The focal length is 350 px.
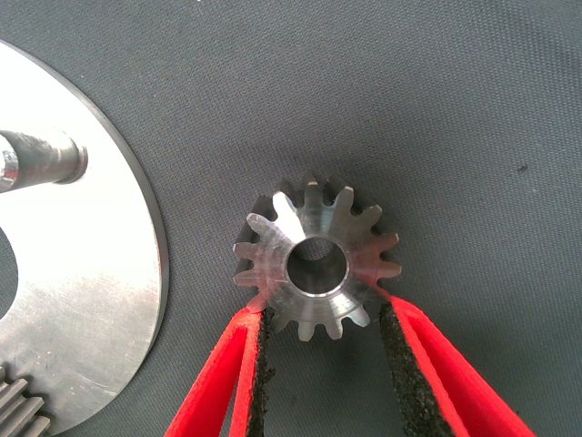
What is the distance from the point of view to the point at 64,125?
0.311 feet

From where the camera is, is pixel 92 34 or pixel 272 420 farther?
pixel 272 420

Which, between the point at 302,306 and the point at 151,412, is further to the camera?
the point at 151,412

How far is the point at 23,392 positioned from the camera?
0.376ft

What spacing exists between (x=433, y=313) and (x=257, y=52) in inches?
3.89

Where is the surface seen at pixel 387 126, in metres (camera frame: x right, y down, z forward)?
(0.028, -0.029, 0.102)

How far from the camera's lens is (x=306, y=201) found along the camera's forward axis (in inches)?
3.26

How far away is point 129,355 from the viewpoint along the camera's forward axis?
0.111m

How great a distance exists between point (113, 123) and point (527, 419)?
0.574 ft

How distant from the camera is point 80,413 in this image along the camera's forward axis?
0.382ft

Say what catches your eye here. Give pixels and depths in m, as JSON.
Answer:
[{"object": "bare pin", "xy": [41, 154], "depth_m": 0.081}]

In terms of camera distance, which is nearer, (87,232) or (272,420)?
(87,232)

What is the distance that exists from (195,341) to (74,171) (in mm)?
65

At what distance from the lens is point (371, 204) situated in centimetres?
10.8

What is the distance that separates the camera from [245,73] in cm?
9.8

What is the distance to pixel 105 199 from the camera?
10.0cm

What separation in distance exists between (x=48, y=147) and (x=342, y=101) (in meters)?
0.077

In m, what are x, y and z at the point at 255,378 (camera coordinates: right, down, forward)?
(-0.007, 0.029, 0.067)
